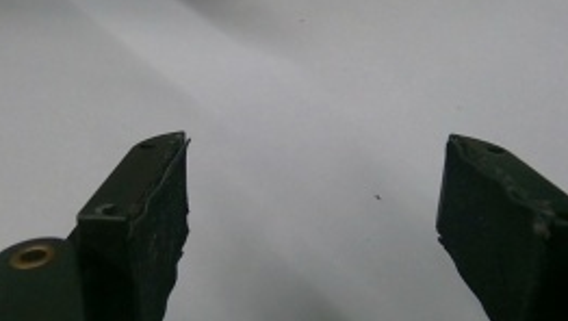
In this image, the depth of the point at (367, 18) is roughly 222 mm.
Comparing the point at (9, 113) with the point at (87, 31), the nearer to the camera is the point at (9, 113).
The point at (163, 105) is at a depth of 184 mm.
